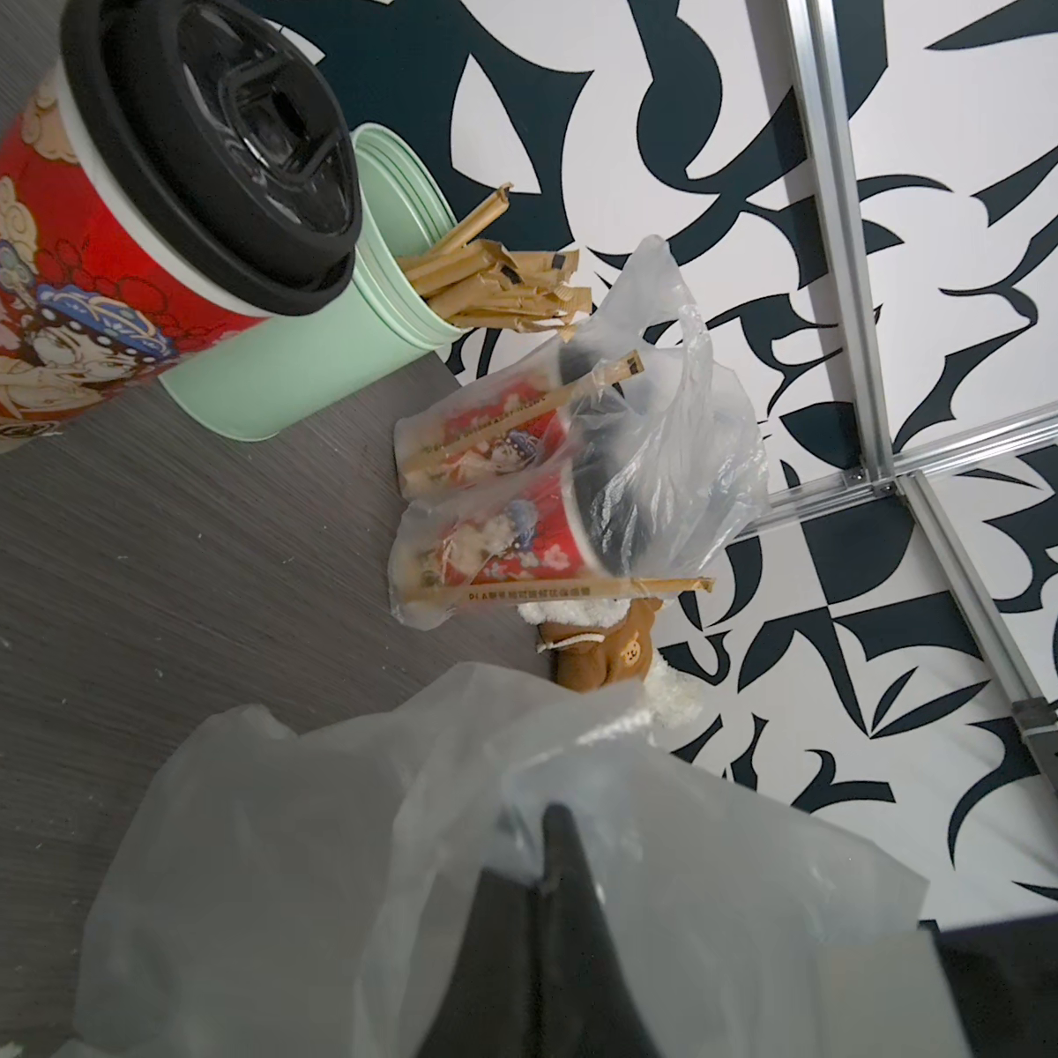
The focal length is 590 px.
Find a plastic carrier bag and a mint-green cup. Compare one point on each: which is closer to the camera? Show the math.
Plastic carrier bag: pixel (627, 501), depth ≈ 36.8 cm
Mint-green cup: pixel (286, 368), depth ≈ 30.9 cm
Depths: 30.9 < 36.8
Closer to the camera: mint-green cup
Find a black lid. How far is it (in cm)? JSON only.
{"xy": [210, 112], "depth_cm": 14.6}
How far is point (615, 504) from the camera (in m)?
0.37
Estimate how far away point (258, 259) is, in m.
0.17
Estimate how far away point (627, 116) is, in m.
0.51
